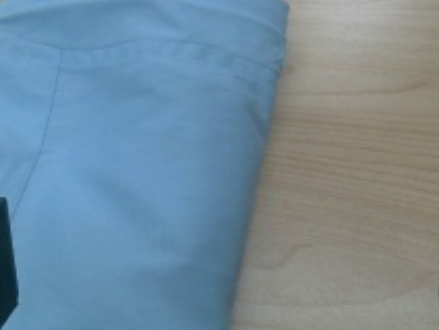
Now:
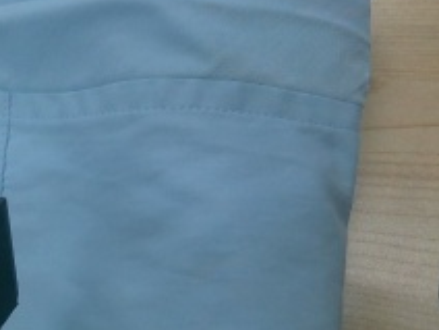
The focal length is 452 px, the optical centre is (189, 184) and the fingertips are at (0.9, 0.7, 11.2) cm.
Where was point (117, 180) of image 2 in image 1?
[125, 97]
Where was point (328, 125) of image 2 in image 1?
[253, 78]
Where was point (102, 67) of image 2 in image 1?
[120, 34]
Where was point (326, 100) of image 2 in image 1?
[253, 64]
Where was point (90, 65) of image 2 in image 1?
[113, 33]
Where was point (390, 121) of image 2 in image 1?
[299, 90]
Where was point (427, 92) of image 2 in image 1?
[323, 75]
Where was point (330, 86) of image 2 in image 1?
[256, 56]
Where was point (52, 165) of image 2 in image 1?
[85, 91]
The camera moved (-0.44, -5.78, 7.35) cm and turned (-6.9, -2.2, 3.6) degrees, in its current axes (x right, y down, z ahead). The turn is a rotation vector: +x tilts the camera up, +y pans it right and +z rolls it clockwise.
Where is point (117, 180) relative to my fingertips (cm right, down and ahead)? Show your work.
Match in image 1: (125, 97)
Lens distortion: small
Without the rotation = (125, 97) rotated by (6.9, 2.2, -3.6) degrees = (134, 43)
Disparity in y = 43 - 180 = -137 px
Pixels from centre = 43 - 184 = -141 px
Depth = (focal length · move down - pixels from centre · move ahead) / disparity = (452 · (-5.78) - (-141) · 7.35) / (-137) = (-2612.56 - (-1036.35)) / (-137) = -1576.21 / (-137) = 11.5 cm
Right of the camera = (x - centre x) · depth / focal length = (117 - 189) · 11.5 / 452 = -1.8 cm
Down from the camera = (y - centre y) · depth / focal length = (180 - 184) · 11.5 / 452 = -0.1 cm
Offset = (right, down, depth) - fingertips = (-1.8, -0.1, 11.5) - (0.9, 0.7, 11.2) = (-2.7, -0.8, 0.3) cm
Between the fingers? maybe
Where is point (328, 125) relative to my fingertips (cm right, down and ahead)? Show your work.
Match in image 1: (253, 78)
Lens distortion: small
Without the rotation = (253, 78) rotated by (6.9, 2.2, -3.6) degrees = (265, 13)
Disparity in y = 13 - 125 = -112 px
Pixels from centre = 13 - 184 = -171 px
Depth = (focal length · move down - pixels from centre · move ahead) / disparity = (452 · (-5.78) - (-171) · 7.35) / (-112) = (-2612.56 - (-1256.85)) / (-112) = -1355.71 / (-112) = 12.1 cm
Right of the camera = (x - centre x) · depth / focal length = (328 - 189) · 12.1 / 452 = 3.7 cm
Down from the camera = (y - centre y) · depth / focal length = (125 - 184) · 12.1 / 452 = -1.6 cm
Offset = (right, down, depth) - fingertips = (3.7, -1.6, 12.1) - (0.9, 0.7, 11.2) = (2.8, -2.3, 0.9) cm
Between the fingers? no
